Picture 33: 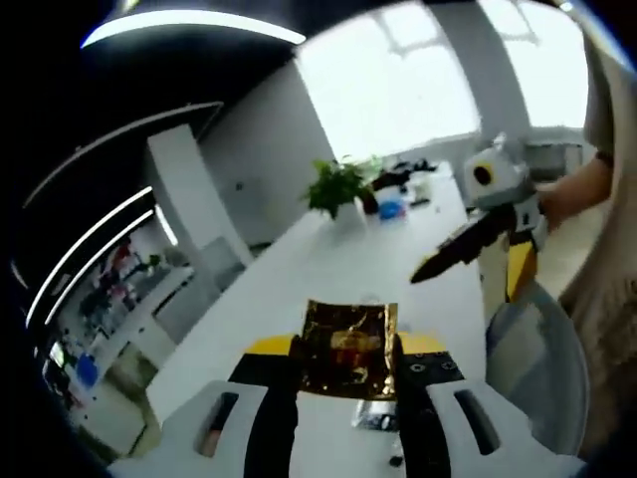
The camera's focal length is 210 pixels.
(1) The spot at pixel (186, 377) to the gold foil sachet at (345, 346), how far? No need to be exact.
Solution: 83cm
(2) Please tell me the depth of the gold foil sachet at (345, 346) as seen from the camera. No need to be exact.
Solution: 12cm
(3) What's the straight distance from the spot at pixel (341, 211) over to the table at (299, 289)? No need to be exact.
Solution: 47cm
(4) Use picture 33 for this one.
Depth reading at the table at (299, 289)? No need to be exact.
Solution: 79cm
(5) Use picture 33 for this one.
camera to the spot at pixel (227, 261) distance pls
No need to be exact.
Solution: 181cm
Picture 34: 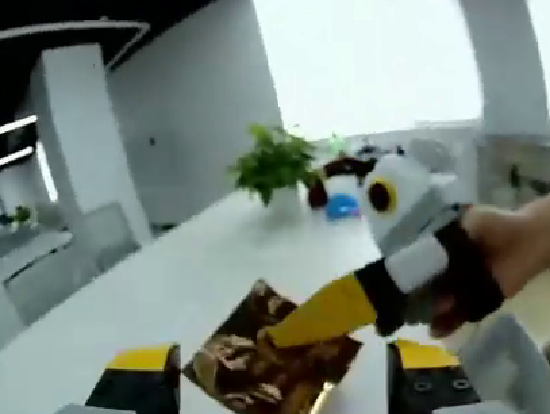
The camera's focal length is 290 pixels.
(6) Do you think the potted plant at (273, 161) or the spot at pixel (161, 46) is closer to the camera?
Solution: the potted plant at (273, 161)
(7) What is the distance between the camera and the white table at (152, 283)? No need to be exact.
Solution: 85cm
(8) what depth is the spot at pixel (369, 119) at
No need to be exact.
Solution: 216cm
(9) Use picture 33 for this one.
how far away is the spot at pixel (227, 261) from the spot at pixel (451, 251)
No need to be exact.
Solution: 199cm
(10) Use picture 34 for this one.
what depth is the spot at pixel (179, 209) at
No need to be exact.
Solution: 334cm
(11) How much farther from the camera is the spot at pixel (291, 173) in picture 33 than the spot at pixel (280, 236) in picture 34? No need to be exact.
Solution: 164cm
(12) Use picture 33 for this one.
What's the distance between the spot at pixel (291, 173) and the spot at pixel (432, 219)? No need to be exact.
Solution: 223cm
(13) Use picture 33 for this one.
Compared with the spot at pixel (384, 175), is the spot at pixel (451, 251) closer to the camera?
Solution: yes
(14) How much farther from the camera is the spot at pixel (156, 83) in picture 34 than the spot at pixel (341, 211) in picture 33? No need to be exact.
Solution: 176cm
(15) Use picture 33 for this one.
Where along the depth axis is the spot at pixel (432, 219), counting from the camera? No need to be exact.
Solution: 84cm
